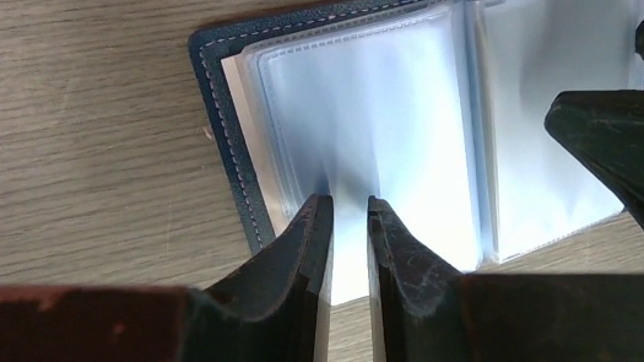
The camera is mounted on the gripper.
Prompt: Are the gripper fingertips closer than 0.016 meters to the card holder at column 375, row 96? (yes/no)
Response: no

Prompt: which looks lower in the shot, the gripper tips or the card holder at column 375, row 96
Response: the gripper tips

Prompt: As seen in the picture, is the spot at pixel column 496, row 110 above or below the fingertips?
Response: above

